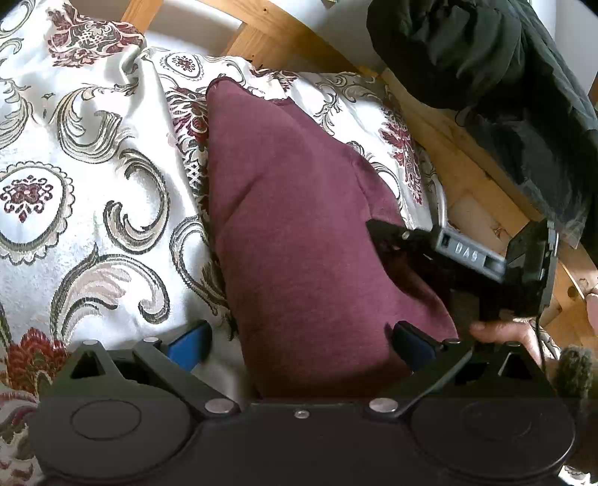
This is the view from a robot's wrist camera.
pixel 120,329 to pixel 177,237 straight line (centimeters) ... 6.4
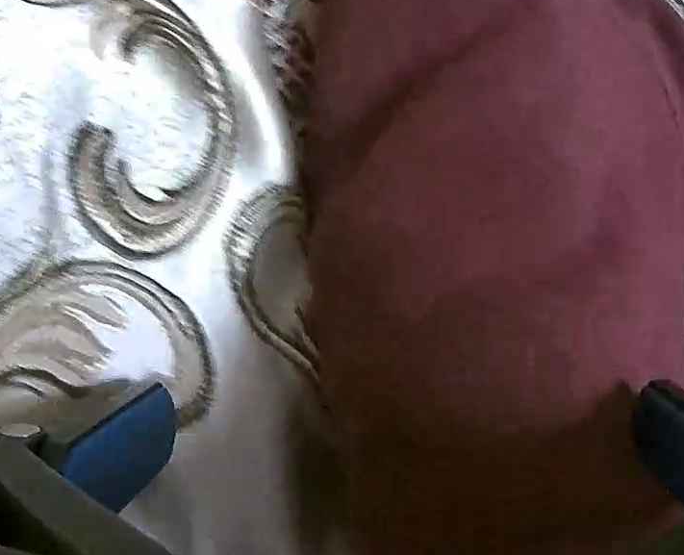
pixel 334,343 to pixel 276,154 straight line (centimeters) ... 5.6
